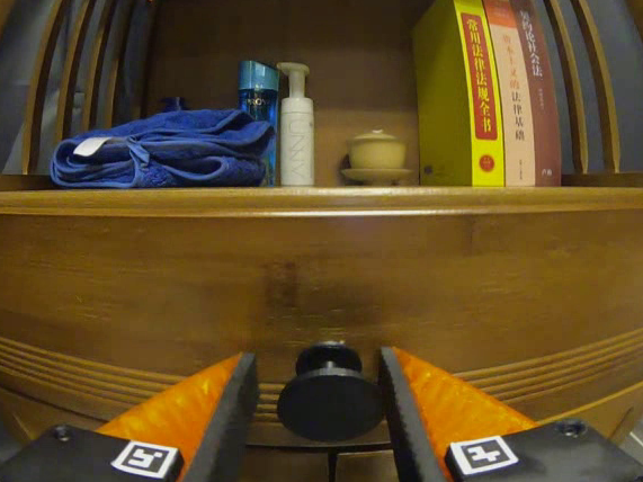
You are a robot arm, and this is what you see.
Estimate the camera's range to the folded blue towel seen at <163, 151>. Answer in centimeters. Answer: 25.6
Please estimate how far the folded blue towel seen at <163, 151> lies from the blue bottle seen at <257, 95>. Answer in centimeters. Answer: 22.6
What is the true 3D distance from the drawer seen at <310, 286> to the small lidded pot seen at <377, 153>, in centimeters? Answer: 32.2
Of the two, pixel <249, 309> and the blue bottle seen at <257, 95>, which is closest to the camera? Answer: pixel <249, 309>
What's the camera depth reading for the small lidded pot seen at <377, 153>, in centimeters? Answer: 44.1
